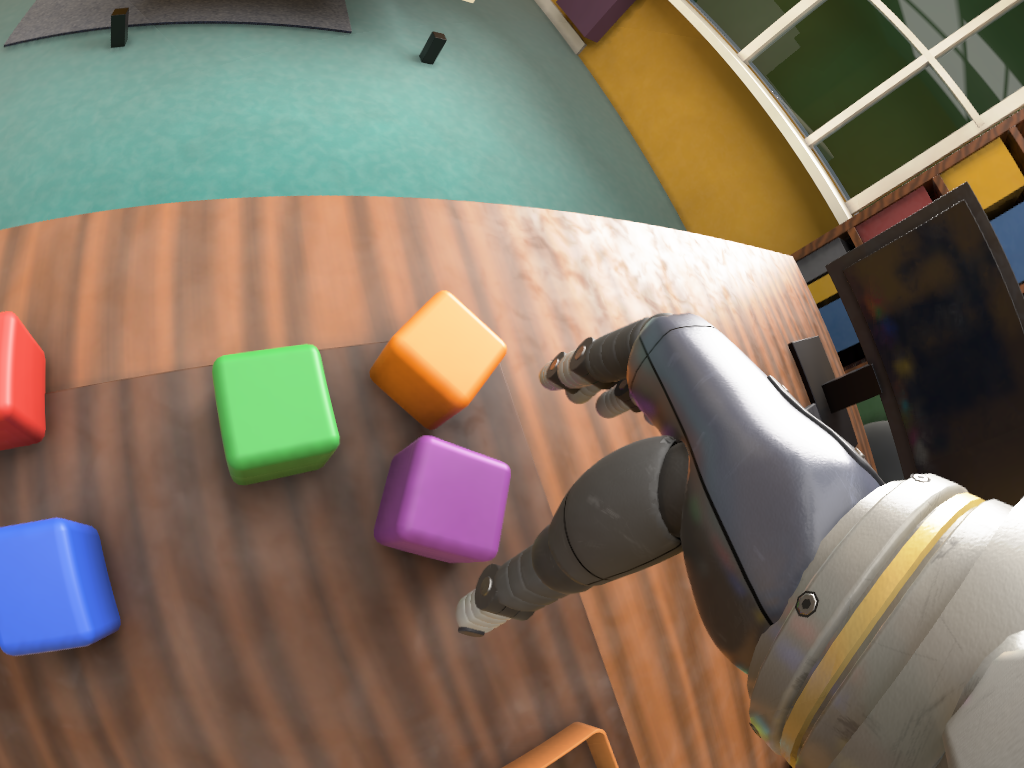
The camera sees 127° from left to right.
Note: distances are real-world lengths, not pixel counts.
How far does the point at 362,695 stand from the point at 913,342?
3.090ft

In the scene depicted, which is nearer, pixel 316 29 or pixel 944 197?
pixel 944 197

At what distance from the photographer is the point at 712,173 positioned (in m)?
2.133

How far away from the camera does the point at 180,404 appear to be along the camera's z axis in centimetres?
23.8

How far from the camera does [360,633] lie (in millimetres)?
249

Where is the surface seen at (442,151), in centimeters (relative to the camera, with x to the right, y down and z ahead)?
(-25.7, -85.9, 154.6)

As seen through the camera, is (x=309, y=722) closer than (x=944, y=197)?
Yes

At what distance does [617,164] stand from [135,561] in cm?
250.5

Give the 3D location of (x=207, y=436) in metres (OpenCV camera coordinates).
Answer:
(-0.189, 0.033, 0.242)

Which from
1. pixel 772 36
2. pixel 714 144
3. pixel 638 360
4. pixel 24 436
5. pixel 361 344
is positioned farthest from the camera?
pixel 714 144

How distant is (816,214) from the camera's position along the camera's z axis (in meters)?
1.735

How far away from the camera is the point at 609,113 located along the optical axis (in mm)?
2459

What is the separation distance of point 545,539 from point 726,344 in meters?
0.073

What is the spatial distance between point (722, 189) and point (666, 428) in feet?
8.190

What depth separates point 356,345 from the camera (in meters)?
0.320

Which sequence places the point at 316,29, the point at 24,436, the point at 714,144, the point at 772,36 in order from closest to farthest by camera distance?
the point at 24,436, the point at 316,29, the point at 772,36, the point at 714,144

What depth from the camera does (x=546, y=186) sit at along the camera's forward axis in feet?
5.865

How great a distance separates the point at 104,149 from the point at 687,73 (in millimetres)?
2730

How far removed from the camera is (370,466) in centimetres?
29.4

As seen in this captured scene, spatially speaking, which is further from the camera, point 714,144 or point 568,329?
point 714,144

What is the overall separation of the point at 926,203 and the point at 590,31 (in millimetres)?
2345

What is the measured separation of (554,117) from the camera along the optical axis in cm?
207.4

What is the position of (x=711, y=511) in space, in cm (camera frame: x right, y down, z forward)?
(3.6, 2.3, 7.6)
